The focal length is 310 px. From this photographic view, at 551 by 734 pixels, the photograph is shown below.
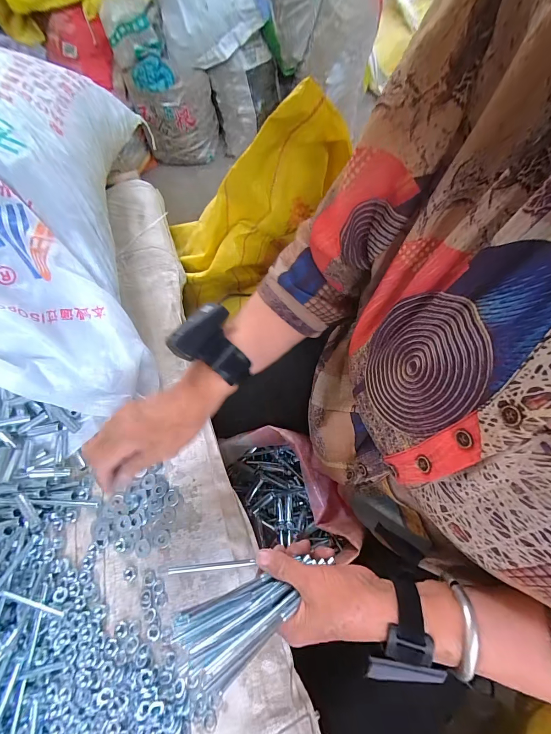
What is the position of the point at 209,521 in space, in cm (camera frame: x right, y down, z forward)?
(-7.7, 18.0, 36.7)

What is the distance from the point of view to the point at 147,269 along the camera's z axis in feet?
1.725

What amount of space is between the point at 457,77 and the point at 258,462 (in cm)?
50.9

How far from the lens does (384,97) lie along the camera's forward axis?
188mm

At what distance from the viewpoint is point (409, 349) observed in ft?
0.803

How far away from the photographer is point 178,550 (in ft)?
1.169

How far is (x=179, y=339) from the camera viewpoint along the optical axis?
31.5 cm

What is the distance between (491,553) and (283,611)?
0.178 m

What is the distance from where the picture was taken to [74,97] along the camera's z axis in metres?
0.478

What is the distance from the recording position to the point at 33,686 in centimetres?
30.6

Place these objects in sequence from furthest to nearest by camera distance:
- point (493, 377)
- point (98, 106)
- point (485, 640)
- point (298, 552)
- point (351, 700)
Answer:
point (98, 106)
point (351, 700)
point (298, 552)
point (485, 640)
point (493, 377)

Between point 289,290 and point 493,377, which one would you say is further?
point 289,290

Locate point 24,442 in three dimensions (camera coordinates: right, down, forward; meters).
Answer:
(-0.317, 0.095, 0.396)

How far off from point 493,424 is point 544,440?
0.026 meters

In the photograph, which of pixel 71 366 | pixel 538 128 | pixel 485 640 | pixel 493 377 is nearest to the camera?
pixel 538 128

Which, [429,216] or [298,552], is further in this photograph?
[298,552]

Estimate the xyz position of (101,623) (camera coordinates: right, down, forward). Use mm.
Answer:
(-183, 269, 329)

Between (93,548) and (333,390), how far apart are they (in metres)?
0.339

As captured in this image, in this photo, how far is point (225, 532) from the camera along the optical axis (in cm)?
36.2

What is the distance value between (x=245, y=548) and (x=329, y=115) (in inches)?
20.02

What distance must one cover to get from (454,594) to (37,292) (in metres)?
0.536

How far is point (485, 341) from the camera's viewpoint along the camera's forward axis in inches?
7.71
